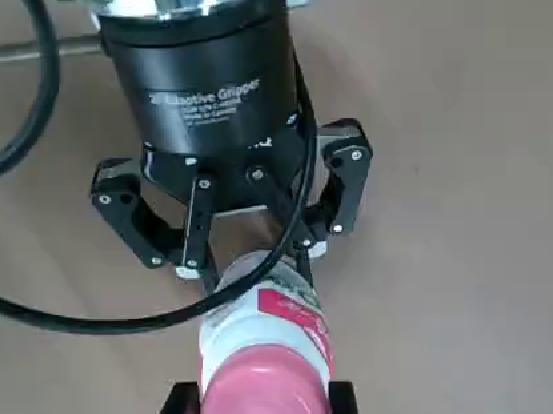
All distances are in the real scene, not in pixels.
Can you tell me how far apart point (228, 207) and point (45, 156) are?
0.487ft

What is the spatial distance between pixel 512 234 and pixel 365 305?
11.0cm

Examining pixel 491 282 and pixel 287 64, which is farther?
pixel 491 282

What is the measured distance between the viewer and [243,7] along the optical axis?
18.2 cm

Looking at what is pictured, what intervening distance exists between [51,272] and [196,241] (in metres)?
0.130

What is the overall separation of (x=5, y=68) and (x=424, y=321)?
0.321 m

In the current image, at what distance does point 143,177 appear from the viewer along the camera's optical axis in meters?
0.267

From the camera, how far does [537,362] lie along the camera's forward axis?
34.6cm

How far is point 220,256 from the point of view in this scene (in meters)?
0.344

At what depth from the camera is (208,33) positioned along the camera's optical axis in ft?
0.602

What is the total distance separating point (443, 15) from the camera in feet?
1.106

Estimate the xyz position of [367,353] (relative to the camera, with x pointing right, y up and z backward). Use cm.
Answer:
(6.2, -10.0, -34.6)

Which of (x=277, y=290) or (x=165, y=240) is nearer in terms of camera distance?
(x=277, y=290)

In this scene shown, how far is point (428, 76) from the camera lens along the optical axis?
339mm

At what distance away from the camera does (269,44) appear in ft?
0.648

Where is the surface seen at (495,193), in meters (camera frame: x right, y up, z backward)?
(0.147, 0.009, -0.342)

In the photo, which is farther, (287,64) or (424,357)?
(424,357)

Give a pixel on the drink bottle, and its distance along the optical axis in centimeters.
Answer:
(264, 317), 17.3 centimeters
